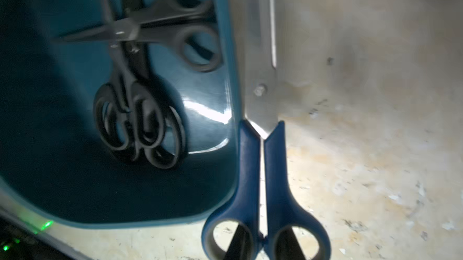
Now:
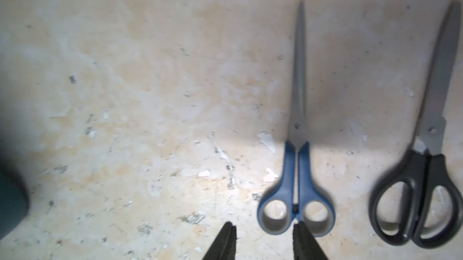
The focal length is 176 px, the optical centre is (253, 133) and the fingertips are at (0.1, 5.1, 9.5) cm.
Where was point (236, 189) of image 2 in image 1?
[411, 222]
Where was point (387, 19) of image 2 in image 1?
out of view
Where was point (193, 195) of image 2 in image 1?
[371, 210]
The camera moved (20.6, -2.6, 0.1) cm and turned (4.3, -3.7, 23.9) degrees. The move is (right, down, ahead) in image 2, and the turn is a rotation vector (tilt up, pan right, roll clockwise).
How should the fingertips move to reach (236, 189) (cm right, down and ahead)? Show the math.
In image 1: (411, 222)
Lens distortion: small
Corrected for the turn = (411, 222) rotated by (-4.3, 3.7, -23.9) degrees = (466, 163)
Parallax in x = 466 - 236 = 230 px
Pixels from centre = 466 - 253 = 213 px
Depth = (focal length * move right - pixels from centre * move ahead) / parallax = (176 * 20.6 - 213 * 0.1) / 230 = (3625.6 - 21.3) / 230 = 3604.3 / 230 = 15.7 cm
Right of the camera: about -1.5 cm
Down from the camera: about 4.7 cm
From the fingertips = (right, down, depth) - fingertips = (-1.5, 4.7, 15.7) - (0.1, 5.1, 9.5) = (-1.6, -0.4, 6.2) cm
Between the fingers? no
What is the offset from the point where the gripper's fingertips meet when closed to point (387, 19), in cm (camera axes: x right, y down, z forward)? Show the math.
In image 1: out of view, so can't triangulate
Depth by eye: about 12.3 cm
Right of the camera: about 9.4 cm
Down from the camera: about -7.4 cm
From the fingertips = (right, down, depth) - fingertips = (9.4, -7.4, 12.3) - (0.1, 5.1, 9.5) = (9.3, -12.5, 2.8) cm
Between the fingers? no
